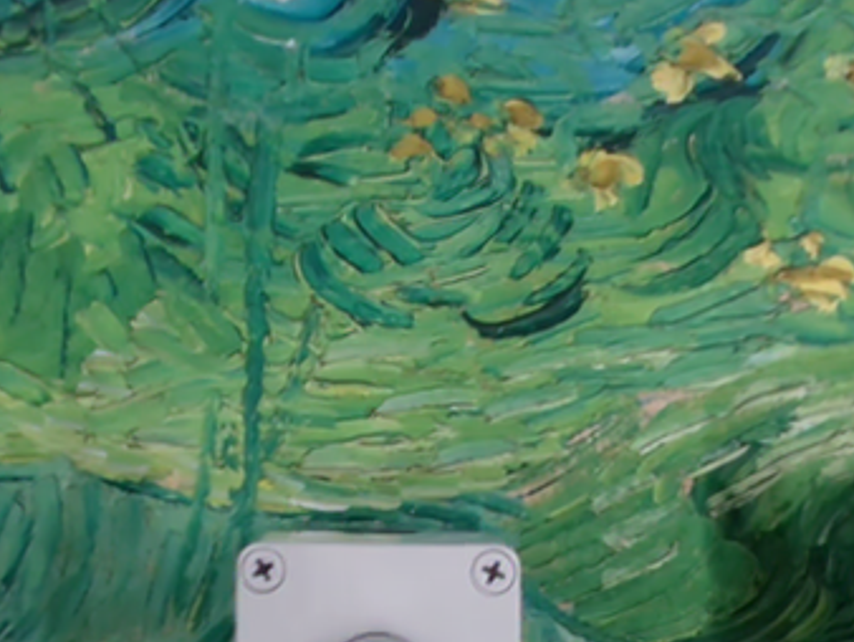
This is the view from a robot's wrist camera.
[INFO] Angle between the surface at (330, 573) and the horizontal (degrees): 3 degrees
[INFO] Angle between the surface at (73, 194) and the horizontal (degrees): 0 degrees
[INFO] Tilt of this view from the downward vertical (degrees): 7 degrees
